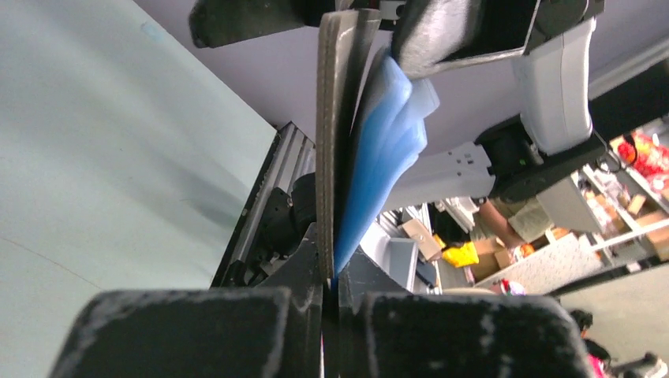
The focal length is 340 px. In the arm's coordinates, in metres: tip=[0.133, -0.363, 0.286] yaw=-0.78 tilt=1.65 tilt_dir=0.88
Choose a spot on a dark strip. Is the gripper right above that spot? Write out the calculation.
Dark strip: pixel (240, 224)
Where the gripper would land: below the image
Gap right in the image ≈ 0.092 m
Gap up in the image ≈ 0.229 m
Image right, in the arm's axes = (cos(yaw), sin(yaw)) = (cos(-0.78), sin(-0.78)) = (0.711, -0.703)
Image up, in the arm's axes = (-sin(yaw), cos(yaw)) = (0.703, 0.711)
Move = gap right × image right + gap up × image up = 0.092 × (0.711, -0.703) + 0.229 × (0.703, 0.711) = (0.226, 0.098) m
Target = tip + move = (0.133, -0.363) + (0.226, 0.098) = (0.359, -0.265) m
Distance to move = √(0.226² + 0.098²) = 0.246 m
Lined up (within 0.02 m)? 0.246 ≥ 0.02, so no
